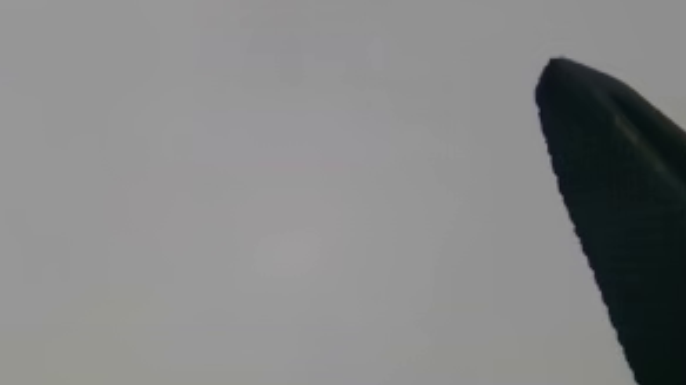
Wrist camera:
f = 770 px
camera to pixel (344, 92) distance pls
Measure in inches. 13.5 in
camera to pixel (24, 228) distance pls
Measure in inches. 10.3 in
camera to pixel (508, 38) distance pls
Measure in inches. 15.4 in
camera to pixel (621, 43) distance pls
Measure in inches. 15.9 in
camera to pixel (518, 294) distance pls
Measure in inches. 11.5 in
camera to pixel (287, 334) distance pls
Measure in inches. 10.3 in
